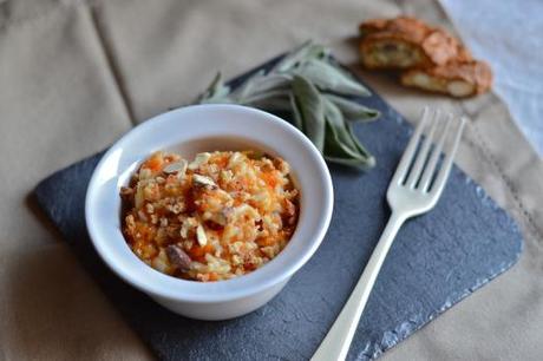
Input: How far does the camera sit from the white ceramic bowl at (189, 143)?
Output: 585mm
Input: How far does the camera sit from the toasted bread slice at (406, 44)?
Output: 668mm
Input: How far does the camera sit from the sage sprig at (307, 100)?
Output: 623mm
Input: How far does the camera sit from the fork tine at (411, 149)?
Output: 623mm
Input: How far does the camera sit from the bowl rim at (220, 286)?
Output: 520mm
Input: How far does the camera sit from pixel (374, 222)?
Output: 598mm
